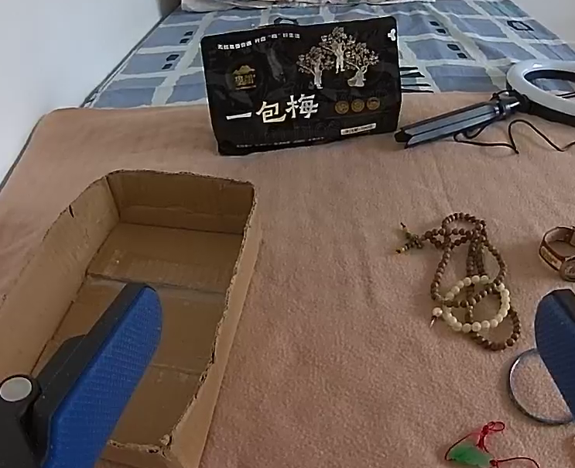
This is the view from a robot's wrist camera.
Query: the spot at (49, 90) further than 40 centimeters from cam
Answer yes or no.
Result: yes
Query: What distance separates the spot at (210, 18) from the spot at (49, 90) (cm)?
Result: The distance of the spot at (210, 18) from the spot at (49, 90) is about 56.3 centimeters.
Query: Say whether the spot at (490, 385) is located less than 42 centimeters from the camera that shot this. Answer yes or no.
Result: yes
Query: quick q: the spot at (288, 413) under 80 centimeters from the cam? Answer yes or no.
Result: yes
